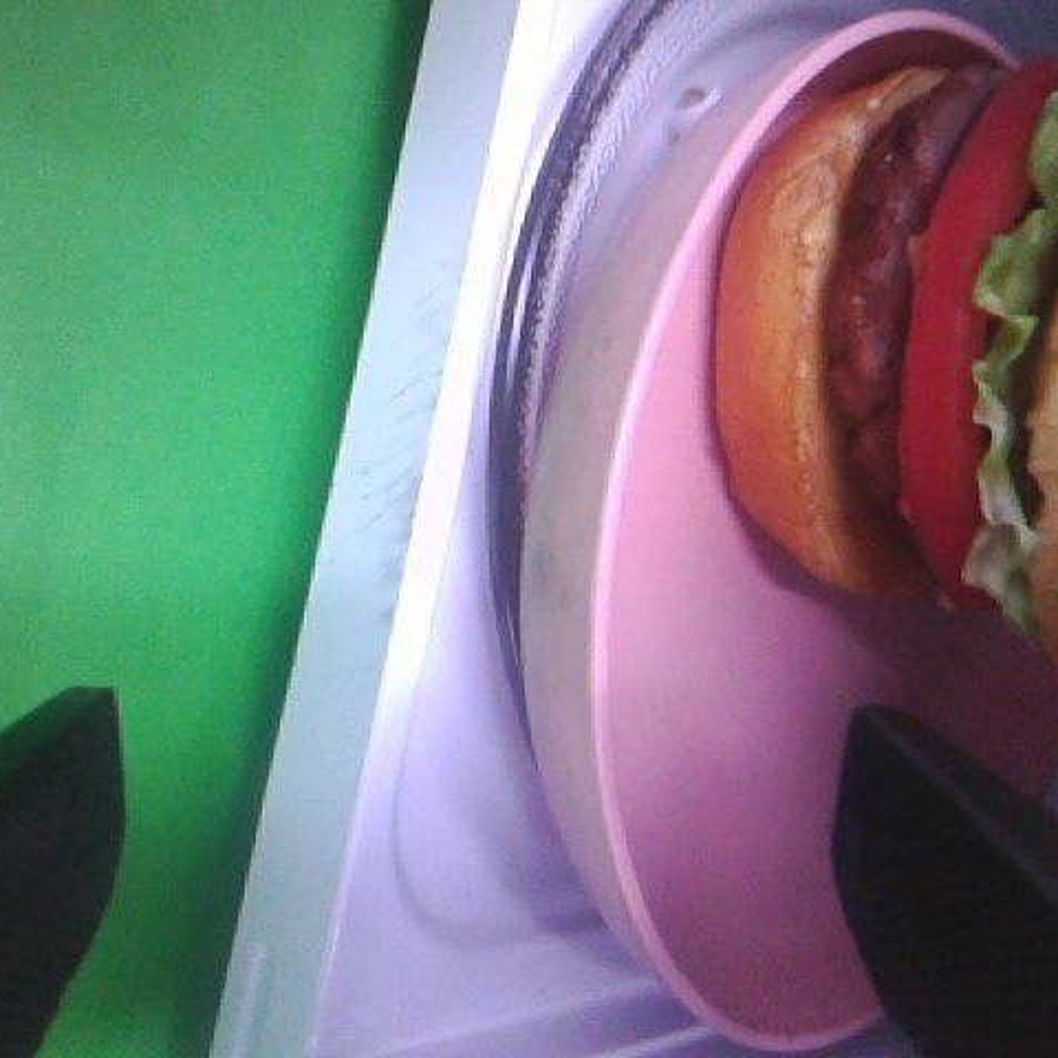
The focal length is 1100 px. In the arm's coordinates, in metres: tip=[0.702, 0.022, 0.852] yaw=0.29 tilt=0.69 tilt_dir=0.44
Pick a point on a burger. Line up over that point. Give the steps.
Burger: pixel (959, 285)
Spot straight below the gripper: (116, 542)
Gap right in the image ≈ 0.092 m
Gap up in the image ≈ 0.049 m
Image right, in the arm's axes = (cos(yaw), sin(yaw)) = (cos(0.29), sin(0.29)) = (0.958, 0.286)
Image up, in the arm's axes = (-sin(yaw), cos(yaw)) = (-0.286, 0.958)
Move = gap right × image right + gap up × image up = 0.092 × (0.958, 0.286) + 0.049 × (-0.286, 0.958) = (0.074, 0.073) m
Goal = tip + move = (0.702, 0.022) + (0.074, 0.073) = (0.776, 0.095) m
Distance to move = √(0.074² + 0.073²) = 0.104 m
Lined up already (within 0.02 m)? 0.104 ≥ 0.02, so no
